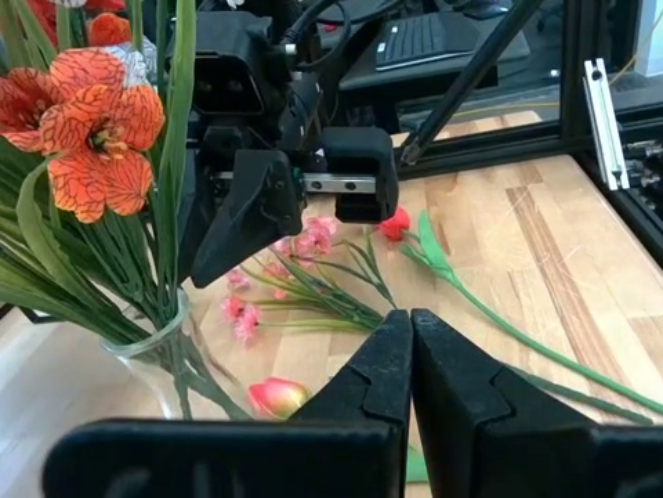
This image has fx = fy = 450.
the surface at (347, 269) rearward offset from the surface at (439, 309): 67 millimeters.
true distance the surface at (401, 115) to the surface at (613, 309): 606 millimeters.
estimated depth of the surface at (263, 217): 257 millimeters.
the surface at (536, 320) camera range: 350 millimeters.
the surface at (613, 309) vs the surface at (20, 371) nearer camera: The surface at (613, 309).
